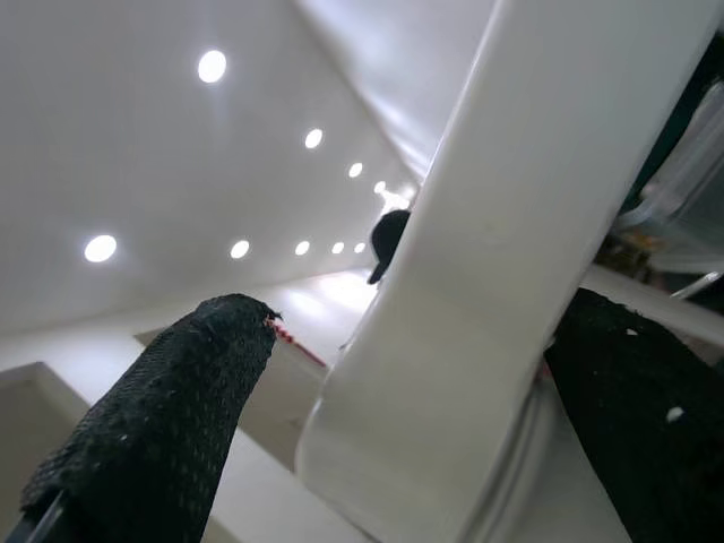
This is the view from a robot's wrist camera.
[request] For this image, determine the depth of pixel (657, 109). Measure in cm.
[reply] About 7.5 centimeters.
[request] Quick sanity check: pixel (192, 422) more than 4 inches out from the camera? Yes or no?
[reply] No.
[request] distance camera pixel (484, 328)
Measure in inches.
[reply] About 3.3 inches.
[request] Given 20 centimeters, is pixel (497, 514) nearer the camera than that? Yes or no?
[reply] Yes.
